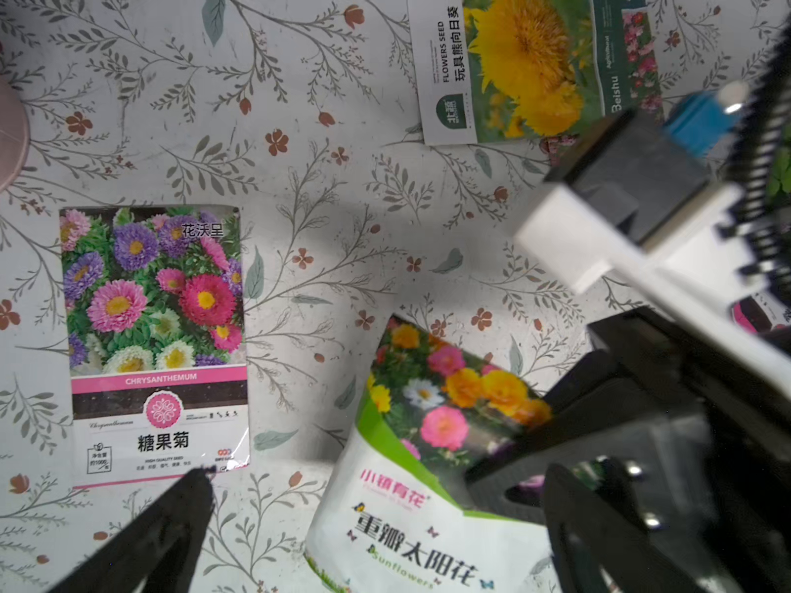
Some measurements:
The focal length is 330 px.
Reading the image from its top edge downward, does the chrysanthemum packet at (150, 262) come before the sunflower packet at (526, 68)? -> no
Which side of the sunflower packet at (526, 68), left or right from the camera's view, can a gripper come in from sideways with no risk of bumping the chrysanthemum packet at (150, 262)? -> right
Reading the scene right to left like a line of text, which comes first, the chrysanthemum packet at (150, 262) or the sunflower packet at (526, 68)? -> the sunflower packet
